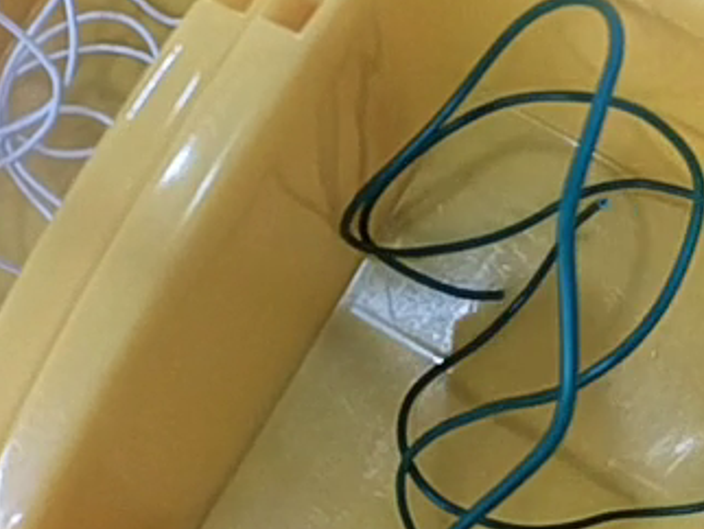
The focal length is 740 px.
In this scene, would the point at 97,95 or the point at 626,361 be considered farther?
the point at 97,95

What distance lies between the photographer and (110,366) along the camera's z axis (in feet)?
0.293

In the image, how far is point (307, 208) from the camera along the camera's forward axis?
0.117 metres

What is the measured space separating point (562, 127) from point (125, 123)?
0.098 metres

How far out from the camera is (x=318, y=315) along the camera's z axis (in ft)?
0.505

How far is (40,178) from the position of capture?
17.9 centimetres

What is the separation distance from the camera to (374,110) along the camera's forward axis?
11.8cm

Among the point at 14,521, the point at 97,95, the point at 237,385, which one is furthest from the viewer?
the point at 97,95

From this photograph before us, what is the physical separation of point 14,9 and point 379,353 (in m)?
0.135

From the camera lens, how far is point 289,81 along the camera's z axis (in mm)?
89

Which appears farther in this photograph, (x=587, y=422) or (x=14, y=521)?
(x=587, y=422)

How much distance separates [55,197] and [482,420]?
0.365ft

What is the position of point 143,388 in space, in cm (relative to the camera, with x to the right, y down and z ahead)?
(-2.8, 1.7, 9.8)

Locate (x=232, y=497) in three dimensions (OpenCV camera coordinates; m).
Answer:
(-0.027, 0.053, 0.161)

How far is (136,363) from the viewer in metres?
0.092

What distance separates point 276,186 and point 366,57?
0.022m

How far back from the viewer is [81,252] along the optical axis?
0.092m

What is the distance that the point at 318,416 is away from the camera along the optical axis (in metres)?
0.160

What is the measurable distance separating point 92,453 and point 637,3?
93mm

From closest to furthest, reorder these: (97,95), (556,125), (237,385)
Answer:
(237,385), (556,125), (97,95)

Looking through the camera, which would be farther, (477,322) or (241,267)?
(477,322)

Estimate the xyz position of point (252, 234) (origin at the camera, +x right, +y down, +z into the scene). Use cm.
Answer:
(-1.4, -0.4, 10.3)

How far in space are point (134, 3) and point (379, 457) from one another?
0.427 ft
